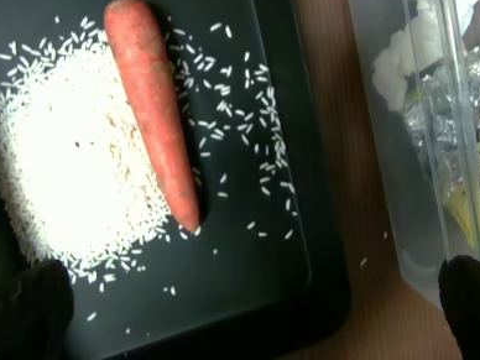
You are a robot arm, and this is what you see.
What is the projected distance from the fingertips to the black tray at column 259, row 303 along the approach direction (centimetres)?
12.0
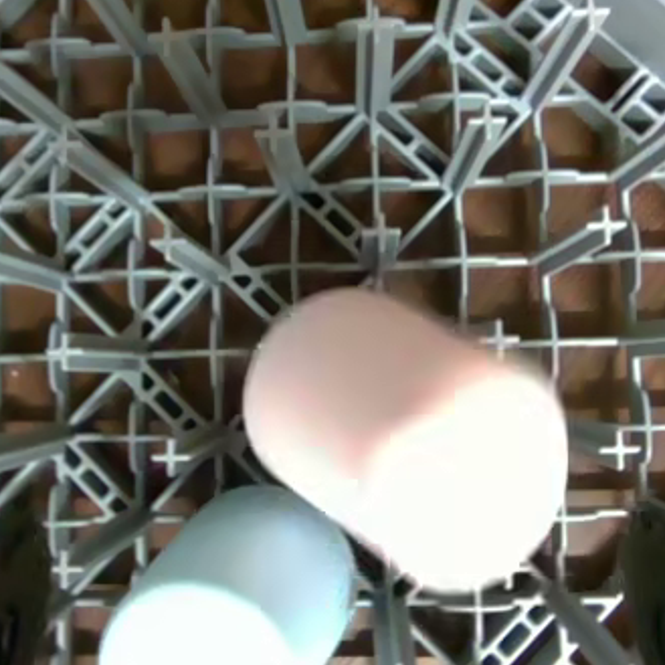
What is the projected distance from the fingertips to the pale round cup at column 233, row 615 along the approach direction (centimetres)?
5.9
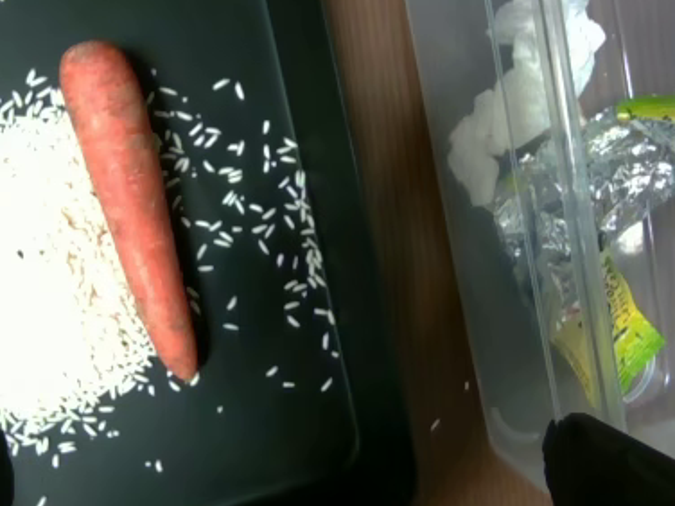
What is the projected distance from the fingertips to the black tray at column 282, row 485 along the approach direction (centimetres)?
12.0
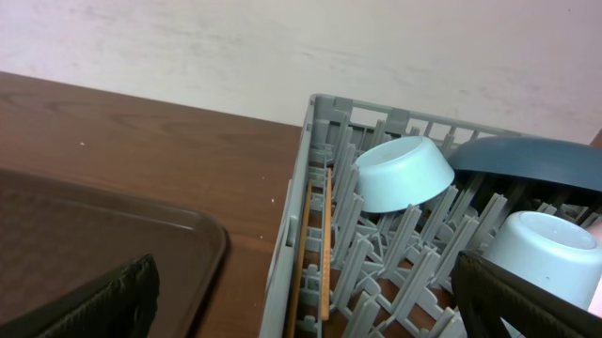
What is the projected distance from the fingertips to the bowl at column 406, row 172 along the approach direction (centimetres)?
21.1
